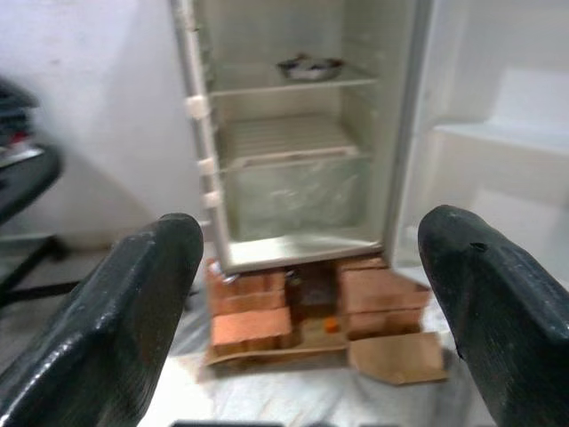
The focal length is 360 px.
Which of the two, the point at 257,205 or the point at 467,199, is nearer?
the point at 467,199

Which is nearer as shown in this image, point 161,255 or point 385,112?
point 161,255

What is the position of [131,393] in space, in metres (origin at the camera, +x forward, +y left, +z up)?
(0.064, 0.029, -0.033)

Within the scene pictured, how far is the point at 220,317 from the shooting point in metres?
0.977

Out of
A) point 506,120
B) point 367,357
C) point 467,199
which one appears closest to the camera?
point 506,120

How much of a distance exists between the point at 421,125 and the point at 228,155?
1.466ft

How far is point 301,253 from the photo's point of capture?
0.927m

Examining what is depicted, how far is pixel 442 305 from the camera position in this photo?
0.088m

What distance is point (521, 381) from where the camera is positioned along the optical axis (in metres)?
0.061

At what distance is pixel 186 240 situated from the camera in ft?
0.299

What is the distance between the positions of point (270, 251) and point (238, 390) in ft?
1.145

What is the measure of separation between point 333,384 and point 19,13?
1.244 m

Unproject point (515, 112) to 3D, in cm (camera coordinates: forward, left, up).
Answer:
(59.1, -38.0, 16.9)

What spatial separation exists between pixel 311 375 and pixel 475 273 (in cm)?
91.8

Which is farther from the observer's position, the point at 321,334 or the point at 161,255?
the point at 321,334

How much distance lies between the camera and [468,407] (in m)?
0.835

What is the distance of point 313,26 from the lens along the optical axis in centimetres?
93.8

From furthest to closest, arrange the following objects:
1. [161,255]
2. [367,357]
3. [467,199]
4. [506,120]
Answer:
[367,357]
[467,199]
[506,120]
[161,255]

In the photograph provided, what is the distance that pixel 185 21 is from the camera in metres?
0.594

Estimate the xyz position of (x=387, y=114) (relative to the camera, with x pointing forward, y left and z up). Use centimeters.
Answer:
(80.3, -22.4, 22.3)

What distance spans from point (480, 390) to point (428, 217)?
0.044m

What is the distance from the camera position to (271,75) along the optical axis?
0.785 metres

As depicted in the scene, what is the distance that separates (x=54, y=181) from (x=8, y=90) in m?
0.253
